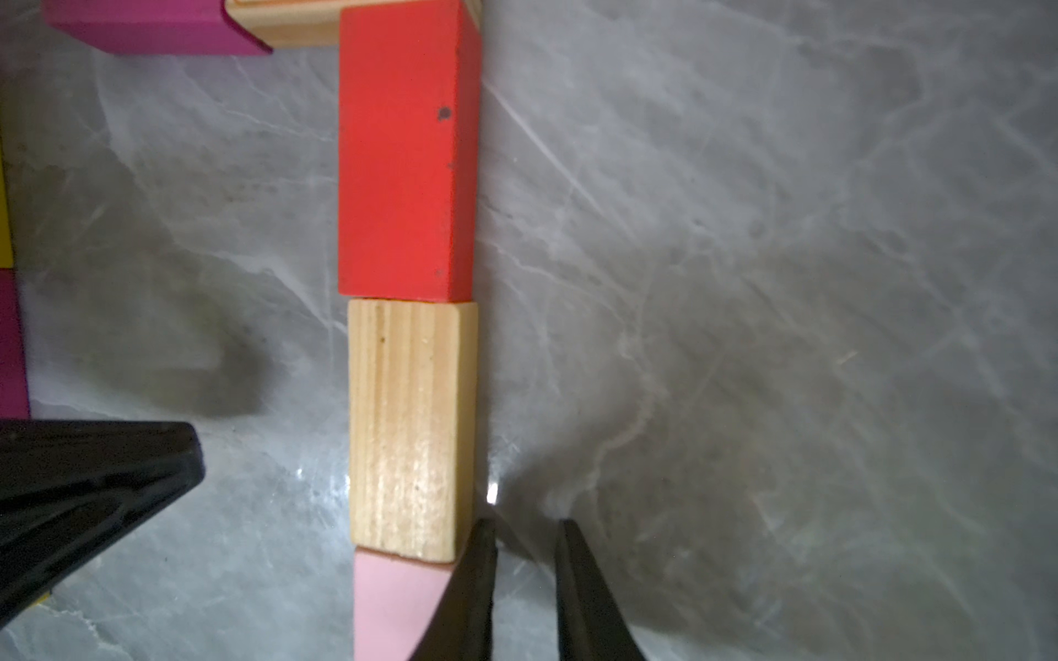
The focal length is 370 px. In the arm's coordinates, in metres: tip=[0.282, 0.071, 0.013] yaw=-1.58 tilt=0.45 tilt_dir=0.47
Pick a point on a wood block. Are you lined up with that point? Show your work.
Wood block: at (411, 424)
Going straight down, the gripper lands at: (532, 528)
Gap right in the picture ≈ -0.026 m
Gap up in the picture ≈ 0.029 m
Picture right, in the arm's axes = (cos(yaw), sin(yaw)) = (cos(-1.58), sin(-1.58)) = (-0.009, -1.000)
Picture up, in the arm's axes = (-sin(yaw), cos(yaw)) = (1.000, -0.009)
Move = gap right × picture right + gap up × picture up = -0.026 × (-0.009, -1.000) + 0.029 × (1.000, -0.009) = (0.029, 0.026) m
New position = tip + move = (0.282, 0.071) + (0.029, 0.026) = (0.311, 0.097) m
Length of the move = √(0.029² + 0.026²) = 0.039 m
Lined up (within 0.02 m)? 0.039 ≥ 0.02, so no
